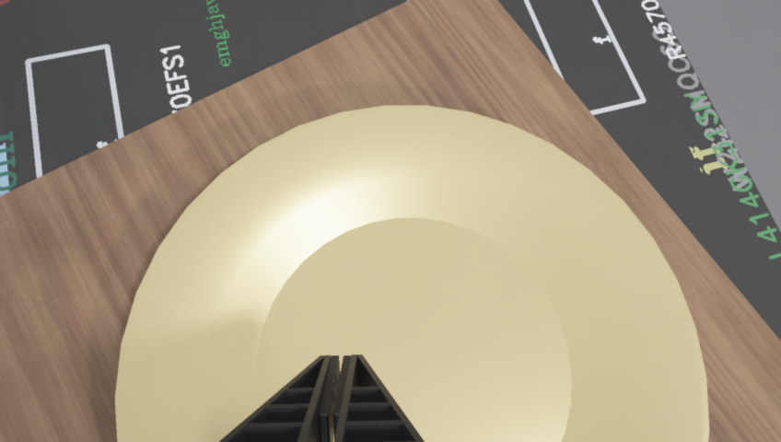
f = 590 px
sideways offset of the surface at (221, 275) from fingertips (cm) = left by 6.3
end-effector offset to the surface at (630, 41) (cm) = right by 15.6, up by 10.5 and forward by 20.6
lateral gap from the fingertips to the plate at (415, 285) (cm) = right by 2.6
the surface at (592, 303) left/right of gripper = right
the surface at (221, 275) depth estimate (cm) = 26.9
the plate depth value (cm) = 28.2
